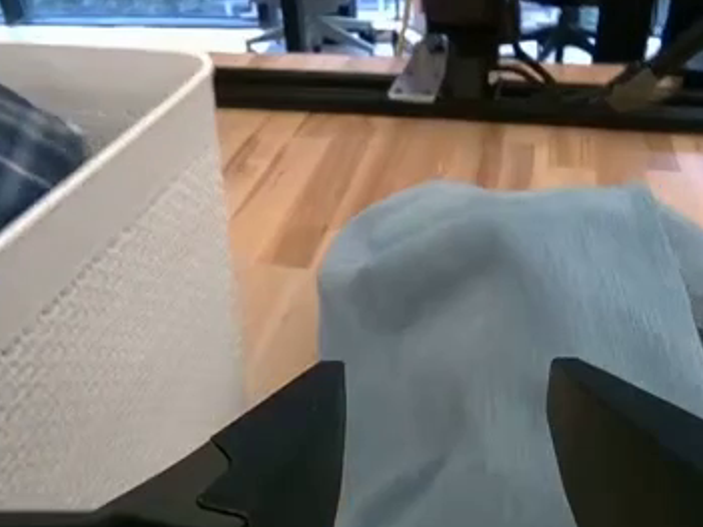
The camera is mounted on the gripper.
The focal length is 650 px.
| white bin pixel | column 51, row 397 |
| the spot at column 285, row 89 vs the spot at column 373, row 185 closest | spot at column 373, row 185 |
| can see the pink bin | nope |
